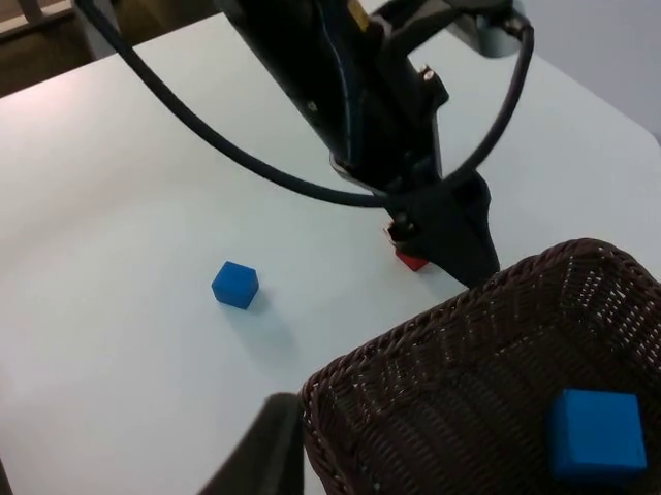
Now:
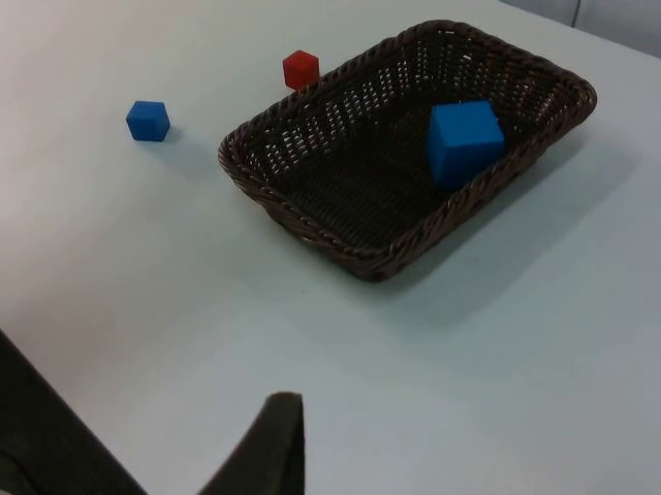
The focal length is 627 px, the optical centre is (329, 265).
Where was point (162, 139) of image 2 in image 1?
[247, 306]
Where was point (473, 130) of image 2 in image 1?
[611, 443]
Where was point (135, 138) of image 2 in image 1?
[219, 301]
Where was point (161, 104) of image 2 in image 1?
[252, 271]
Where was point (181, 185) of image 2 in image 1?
[255, 384]
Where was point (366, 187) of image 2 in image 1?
[463, 449]
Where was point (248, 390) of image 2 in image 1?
out of view
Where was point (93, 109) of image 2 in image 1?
[182, 248]
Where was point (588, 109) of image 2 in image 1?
out of view
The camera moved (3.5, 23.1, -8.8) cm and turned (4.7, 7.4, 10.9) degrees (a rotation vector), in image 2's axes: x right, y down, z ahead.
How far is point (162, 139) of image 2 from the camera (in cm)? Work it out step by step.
Same point in image 1: (247, 306)
Lens distortion: small
Corrected for the turn = (247, 306) rotated by (-4.7, -7.4, -10.9) degrees = (177, 383)
Parallax in y = 383 - 139 = 244 px
Pixels from centre = 383 - 265 = 118 px
Depth = (focal length * move down - pixels from centre * move ahead) / parallax = (627 * 23.1 - 118 * (-8.8)) / 244 = (14483.7 - (-1038.4)) / 244 = 15522.1 / 244 = 63.6 cm
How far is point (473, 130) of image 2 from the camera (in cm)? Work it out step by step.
Same point in image 1: (611, 443)
Lens distortion: small
Corrected for the turn = (611, 443) rotated by (-4.7, -7.4, -10.9) degrees = (556, 441)
Parallax in y = 441 - 130 = 311 px
Pixels from centre = 441 - 265 = 176 px
Depth = (focal length * move down - pixels from centre * move ahead) / parallax = (627 * 23.1 - 176 * (-8.8)) / 311 = (14483.7 - (-1548.8)) / 311 = 16032.5 / 311 = 51.6 cm
